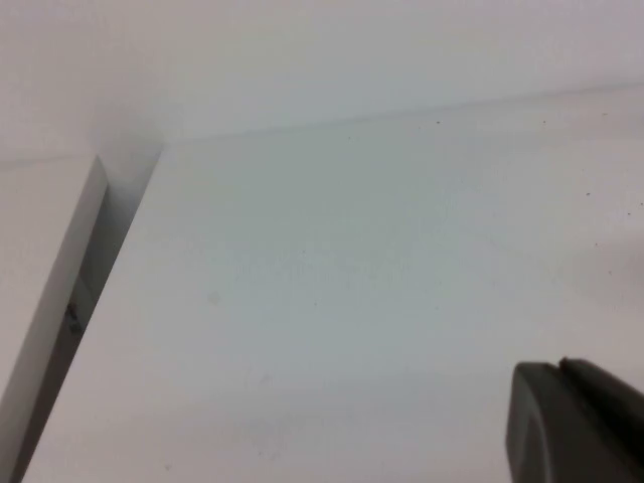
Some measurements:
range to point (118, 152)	58 cm
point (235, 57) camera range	53 cm
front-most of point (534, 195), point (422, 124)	Point (534, 195)
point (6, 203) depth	52 cm
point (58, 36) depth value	51 cm
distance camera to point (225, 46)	52 cm
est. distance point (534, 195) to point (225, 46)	28 cm
